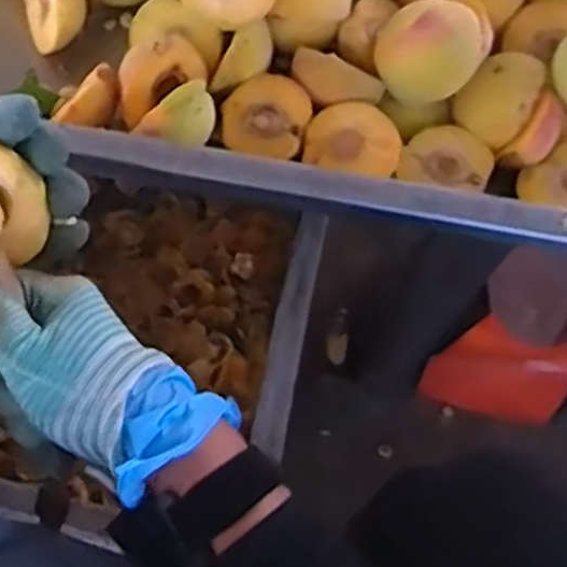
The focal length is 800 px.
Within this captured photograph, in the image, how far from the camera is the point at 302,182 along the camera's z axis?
46.7cm

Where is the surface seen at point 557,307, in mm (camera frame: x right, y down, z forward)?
(239, 21, 752)

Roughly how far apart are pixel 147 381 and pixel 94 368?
25mm

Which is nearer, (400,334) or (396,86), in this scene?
(396,86)

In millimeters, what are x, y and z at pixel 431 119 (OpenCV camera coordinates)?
(90, -102, 516)

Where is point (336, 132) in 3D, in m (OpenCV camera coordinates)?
(0.030, -0.092, 0.496)

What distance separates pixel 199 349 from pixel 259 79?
0.973 feet

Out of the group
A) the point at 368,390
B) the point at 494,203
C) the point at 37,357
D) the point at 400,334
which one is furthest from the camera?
the point at 368,390

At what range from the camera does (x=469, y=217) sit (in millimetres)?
464

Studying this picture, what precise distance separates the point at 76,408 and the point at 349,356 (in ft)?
1.676

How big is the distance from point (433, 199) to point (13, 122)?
0.778 feet

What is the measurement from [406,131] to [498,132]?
2.13 inches

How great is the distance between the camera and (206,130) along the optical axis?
0.483 meters

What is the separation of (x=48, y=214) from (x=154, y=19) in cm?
19.4

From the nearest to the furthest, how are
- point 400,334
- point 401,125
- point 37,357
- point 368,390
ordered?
point 37,357 → point 401,125 → point 400,334 → point 368,390

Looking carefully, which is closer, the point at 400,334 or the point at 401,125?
the point at 401,125

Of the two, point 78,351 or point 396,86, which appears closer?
point 78,351

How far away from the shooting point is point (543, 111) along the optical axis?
0.504 m

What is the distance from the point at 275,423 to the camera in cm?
58.8

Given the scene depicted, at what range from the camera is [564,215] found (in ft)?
1.550

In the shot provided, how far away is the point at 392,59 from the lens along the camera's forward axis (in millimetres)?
493

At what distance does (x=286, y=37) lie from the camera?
0.516m

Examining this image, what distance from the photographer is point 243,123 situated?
0.502 metres
